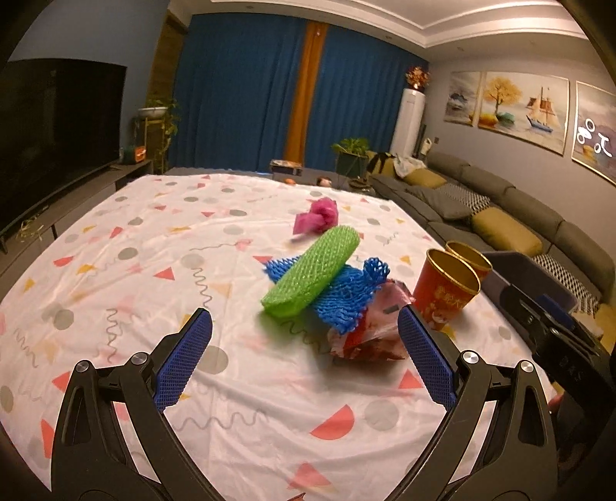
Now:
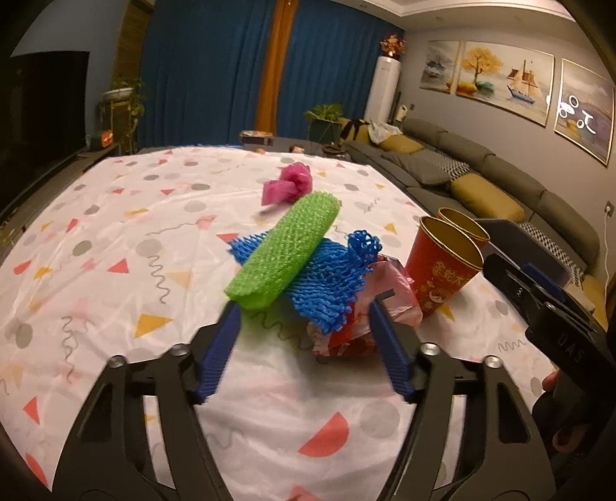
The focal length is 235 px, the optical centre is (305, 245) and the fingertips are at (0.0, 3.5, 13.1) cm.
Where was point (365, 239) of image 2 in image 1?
[378, 265]
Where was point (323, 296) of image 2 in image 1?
[341, 307]
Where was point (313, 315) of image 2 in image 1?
[333, 321]
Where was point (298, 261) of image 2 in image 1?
[324, 280]
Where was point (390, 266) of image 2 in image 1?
[396, 287]
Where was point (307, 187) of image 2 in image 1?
[334, 220]
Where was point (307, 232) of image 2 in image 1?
[332, 258]
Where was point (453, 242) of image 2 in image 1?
[454, 270]
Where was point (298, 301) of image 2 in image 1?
[321, 311]
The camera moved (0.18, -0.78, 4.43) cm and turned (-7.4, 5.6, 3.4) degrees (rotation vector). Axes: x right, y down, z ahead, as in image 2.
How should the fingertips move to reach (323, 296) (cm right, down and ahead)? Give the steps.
Match in image 1: (341, 307)
Lens distortion: too large to triangulate
Depth ~ 14.6 cm
Right of the camera = (x - centre x) * depth / focal length = (323 - 305) * 14.6 / 235 = 1.1 cm
Down from the camera = (y - centre y) * depth / focal length = (296 - 245) * 14.6 / 235 = 3.2 cm
From the fingertips = (right, down, depth) - fingertips = (1.1, 3.2, 14.6) - (0.0, 3.5, 13.1) = (1.1, -0.3, 1.5) cm
If I closed now, would that point be between the fingertips? no
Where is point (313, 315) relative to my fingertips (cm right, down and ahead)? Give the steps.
Match in image 1: (333, 321)
Lens distortion: small
Corrected for the turn = (333, 321) rotated by (7.4, -5.6, -3.4) degrees = (313, 287)
Shift in y = 287 - 315 = -28 px
Pixels from centre = 287 - 245 = 42 px
Depth = (focal length * move down - pixels from centre * move ahead) / shift = (235 * (-0.78) - 42 * 4.43) / (-28) = (-183.3 - 186.06) / (-28) = -369.36 / (-28) = 13.2 cm
Right of the camera ~ 0.5 cm
Down from the camera ~ 4.1 cm
From the fingertips = (right, down, depth) - fingertips = (0.5, 4.1, 13.2) - (0.0, 3.5, 13.1) = (0.5, 0.6, 0.1) cm
If I closed now, would that point be between the fingertips? yes
